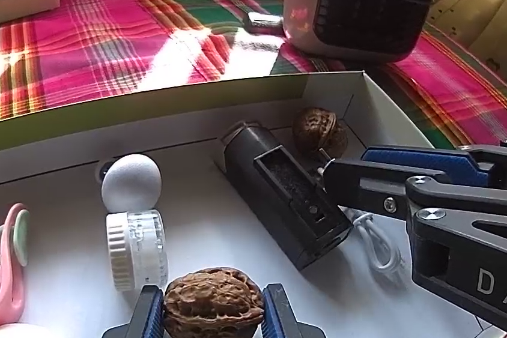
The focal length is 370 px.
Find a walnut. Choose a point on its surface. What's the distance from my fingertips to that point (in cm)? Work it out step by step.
Where the fingertips would meet: at (210, 298), depth ≈ 13.1 cm
Walnut: at (214, 317), depth ≈ 10.5 cm
Ahead = object depth − fingertip depth = 10.5 − 13.1 = -2.6 cm
Right of the fingertips ≈ 0.1 cm
Down from the fingertips ≈ -0.1 cm
Total distance = √(ahead² + right² + down²) = √((-2.6)² + 0.1² + (-0.1)²) = 2.6 cm
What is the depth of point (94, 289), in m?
0.130
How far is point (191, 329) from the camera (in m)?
0.105
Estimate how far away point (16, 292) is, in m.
0.117
